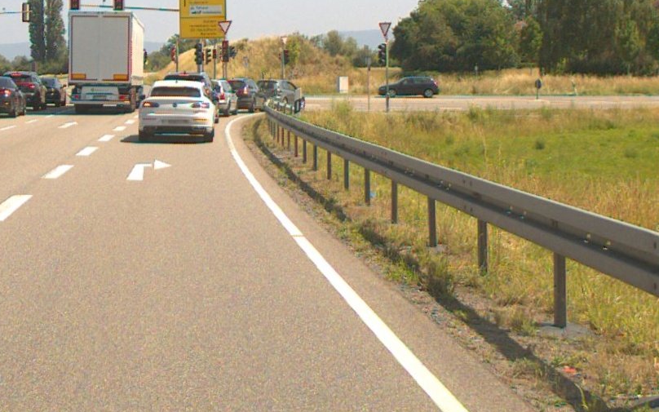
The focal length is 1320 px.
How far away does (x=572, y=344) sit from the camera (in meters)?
8.22

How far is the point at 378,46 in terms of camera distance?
69420 mm

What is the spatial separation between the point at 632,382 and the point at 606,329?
5.10 ft

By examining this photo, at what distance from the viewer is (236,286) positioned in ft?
32.8

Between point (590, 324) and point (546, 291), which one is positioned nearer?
point (590, 324)

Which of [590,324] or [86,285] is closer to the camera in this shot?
[590,324]

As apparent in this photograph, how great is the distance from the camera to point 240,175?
20.9 meters

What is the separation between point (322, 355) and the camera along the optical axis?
24.8 feet

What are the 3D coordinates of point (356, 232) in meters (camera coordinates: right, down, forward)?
(0.27, 0.25, 13.25)

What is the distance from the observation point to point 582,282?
10.6 metres

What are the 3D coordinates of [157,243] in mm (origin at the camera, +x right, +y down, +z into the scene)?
(-1607, 342, 12339)

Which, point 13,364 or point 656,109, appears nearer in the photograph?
point 13,364

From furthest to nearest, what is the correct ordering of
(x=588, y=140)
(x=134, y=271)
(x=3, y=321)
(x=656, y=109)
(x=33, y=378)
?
(x=656, y=109)
(x=588, y=140)
(x=134, y=271)
(x=3, y=321)
(x=33, y=378)

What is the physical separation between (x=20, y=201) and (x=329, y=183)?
530cm

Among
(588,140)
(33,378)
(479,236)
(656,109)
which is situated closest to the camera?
(33,378)

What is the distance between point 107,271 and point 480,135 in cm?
5640

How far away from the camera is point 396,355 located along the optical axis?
7558 mm

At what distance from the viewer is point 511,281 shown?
1033 cm

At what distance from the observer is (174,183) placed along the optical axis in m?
19.1

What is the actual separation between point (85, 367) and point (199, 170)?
602 inches

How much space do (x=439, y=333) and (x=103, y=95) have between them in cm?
4520

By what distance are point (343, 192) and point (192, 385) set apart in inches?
455

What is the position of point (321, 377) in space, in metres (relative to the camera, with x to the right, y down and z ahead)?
(-0.05, 0.85, 7.00)
